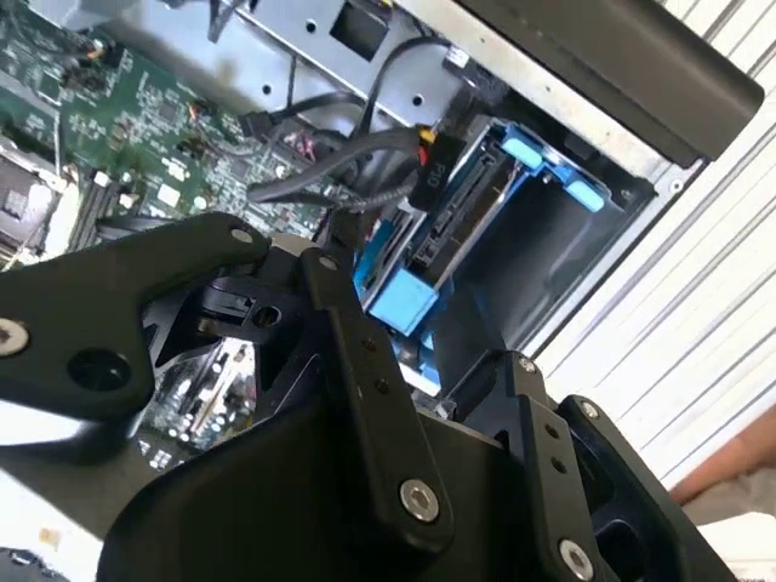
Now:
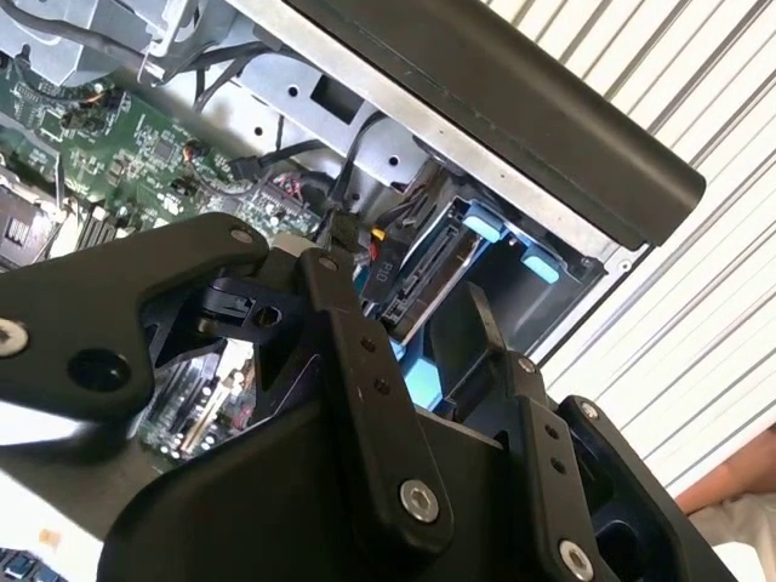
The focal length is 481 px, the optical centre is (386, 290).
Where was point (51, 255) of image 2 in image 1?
[50, 228]
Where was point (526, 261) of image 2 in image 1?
[569, 187]
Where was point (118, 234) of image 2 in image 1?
[121, 202]
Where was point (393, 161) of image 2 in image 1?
[417, 101]
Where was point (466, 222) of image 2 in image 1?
[505, 146]
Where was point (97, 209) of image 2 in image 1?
[99, 174]
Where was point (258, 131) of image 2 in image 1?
[267, 89]
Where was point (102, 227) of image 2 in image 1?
[104, 195]
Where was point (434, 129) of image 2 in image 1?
[475, 38]
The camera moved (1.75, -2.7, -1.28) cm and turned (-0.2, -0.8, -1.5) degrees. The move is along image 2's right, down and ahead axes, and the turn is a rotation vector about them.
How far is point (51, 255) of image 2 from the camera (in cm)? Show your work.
Same point in image 1: (50, 228)
Lens distortion: small
Corrected for the turn = (50, 228) rotated by (0.2, 0.8, 1.5) degrees = (61, 218)
Shift in y = 218 - 255 = -37 px
Pixels from centre = 218 - 290 = -72 px
Depth = (focal length * move down - pixels from centre * move ahead) / shift = (481 * (-2.7) - (-72) * (-1.28)) / (-37) = (-1298.7 - 92.16) / (-37) = -1390.86 / (-37) = 37.6 cm
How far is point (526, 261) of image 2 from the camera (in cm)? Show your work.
Same point in image 1: (569, 187)
Lens distortion: small
Corrected for the turn = (569, 187) rotated by (0.2, 0.8, 1.5) degrees = (580, 190)
Shift in y = 190 - 261 = -71 px
Pixels from centre = 190 - 290 = -100 px
Depth = (focal length * move down - pixels from centre * move ahead) / shift = (481 * (-2.7) - (-100) * (-1.28)) / (-71) = (-1298.7 - 128) / (-71) = -1426.7 / (-71) = 20.1 cm
